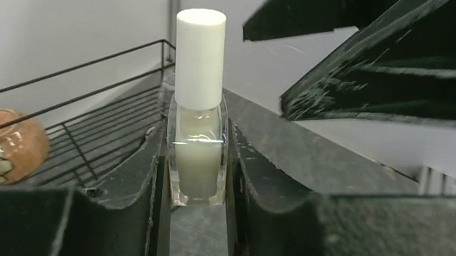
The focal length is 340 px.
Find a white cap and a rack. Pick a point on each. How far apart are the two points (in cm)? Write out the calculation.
White cap: pixel (201, 27), depth ≈ 9.9 cm
Rack: pixel (91, 141), depth ≈ 74.4 cm
Offset in the image plane ≈ 28.5 cm
Depth offset = 74.4 - 9.9 = 64.5 cm
Total distance = √(offset in the image plane² + depth offset²) = √(28.5² + 64.5²) = 70.5 cm
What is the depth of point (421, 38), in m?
0.13
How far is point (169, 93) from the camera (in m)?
0.61
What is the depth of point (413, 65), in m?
0.14
